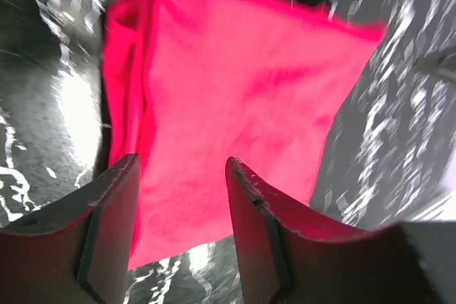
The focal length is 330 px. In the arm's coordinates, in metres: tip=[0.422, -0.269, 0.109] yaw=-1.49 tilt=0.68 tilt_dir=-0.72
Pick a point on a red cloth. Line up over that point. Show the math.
Red cloth: at (218, 72)
Where the gripper would land: (121, 108)
Offset right in the image ≈ 0.067 m
Offset up in the image ≈ 0.018 m
Image right, in the arm's axes = (cos(yaw), sin(yaw)) = (cos(-1.49), sin(-1.49)) = (0.081, -0.997)
Image up, in the arm's axes = (-sin(yaw), cos(yaw)) = (0.997, 0.081)
Move = offset right × image right + offset up × image up = 0.067 × (0.081, -0.997) + 0.018 × (0.997, 0.081) = (0.023, -0.065) m
New position = tip + move = (0.422, -0.269) + (0.023, -0.065) = (0.445, -0.334) m
Distance to move = √(0.023² + (-0.065)²) = 0.069 m
Lined up already (within 0.02 m)? 0.069 ≥ 0.02, so no
